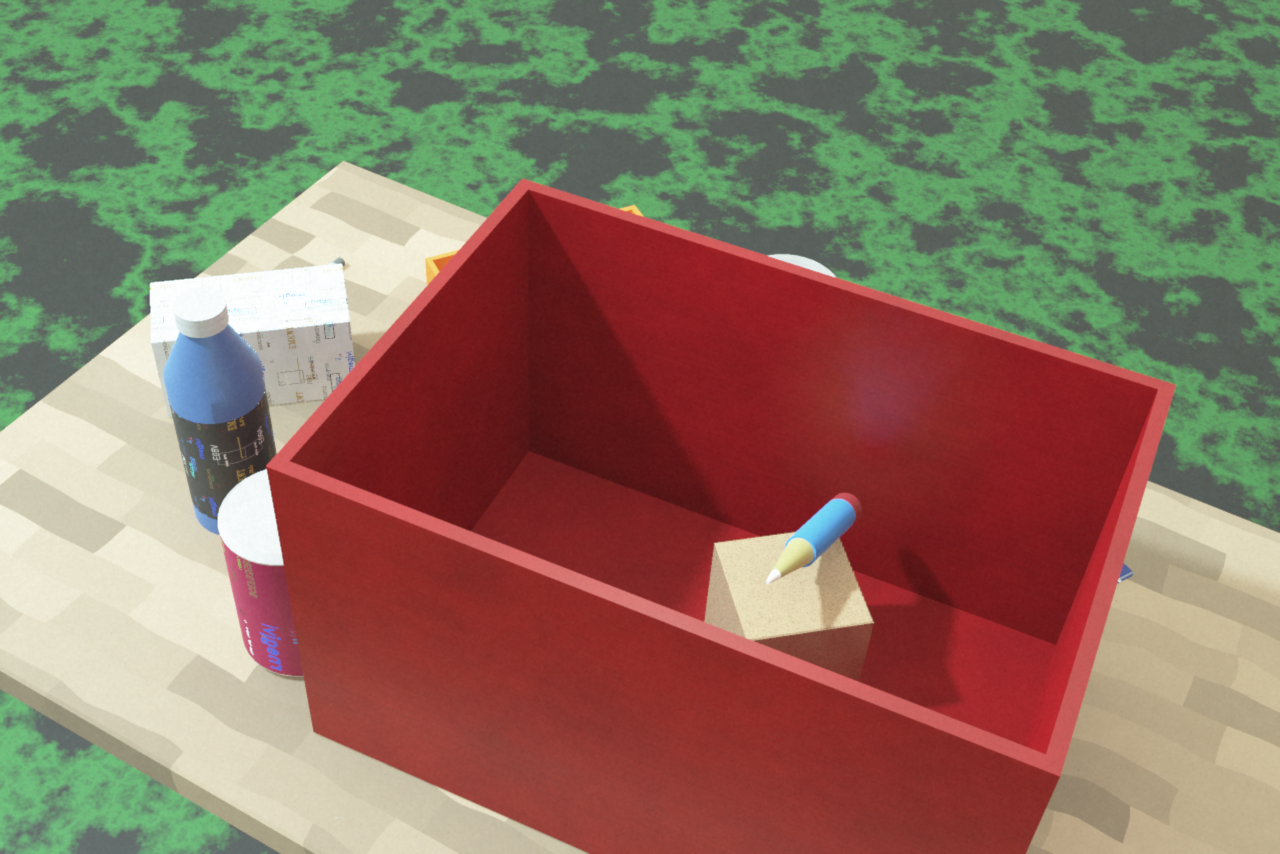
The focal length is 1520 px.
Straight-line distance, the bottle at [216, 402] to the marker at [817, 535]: 35.7 centimeters.
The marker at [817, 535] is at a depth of 84.6 centimeters.
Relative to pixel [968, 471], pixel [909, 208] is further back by 152.3 centimeters.
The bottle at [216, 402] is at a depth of 88.9 centimeters.
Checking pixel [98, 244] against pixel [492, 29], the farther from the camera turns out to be pixel [492, 29].
